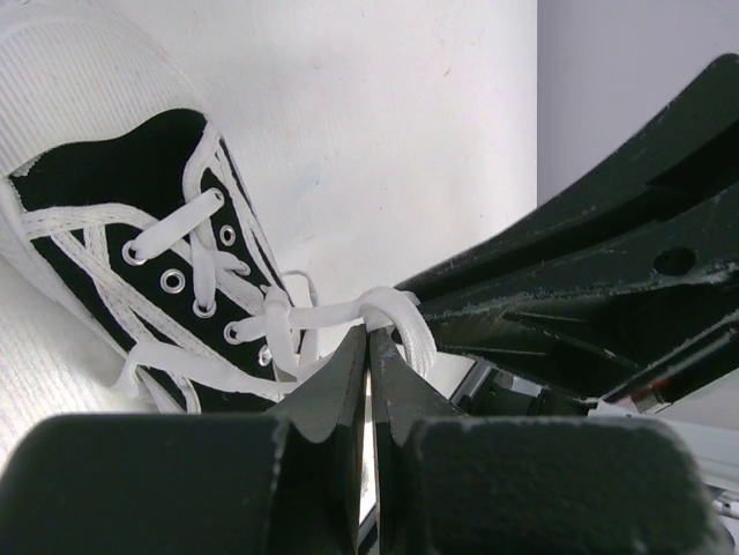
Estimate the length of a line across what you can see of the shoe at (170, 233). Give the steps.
Actual size ≈ 8.5 cm
Endpoints: (84, 321), (236, 167)
Apparent size = √((236 - 84)² + (321 - 167)²) = 216 px
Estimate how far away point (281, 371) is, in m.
0.18
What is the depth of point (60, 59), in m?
0.14
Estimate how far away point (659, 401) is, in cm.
15.6
